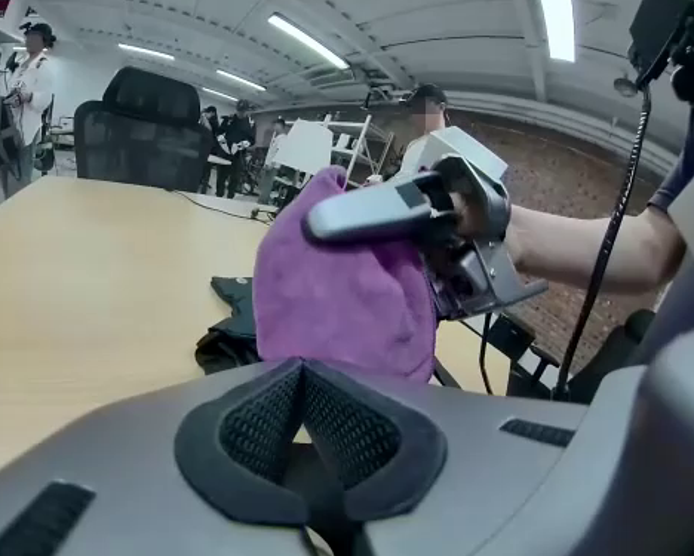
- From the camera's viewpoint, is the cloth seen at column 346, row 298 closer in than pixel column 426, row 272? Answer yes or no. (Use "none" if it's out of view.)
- yes
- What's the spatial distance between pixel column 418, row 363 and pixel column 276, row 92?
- 230.1 inches
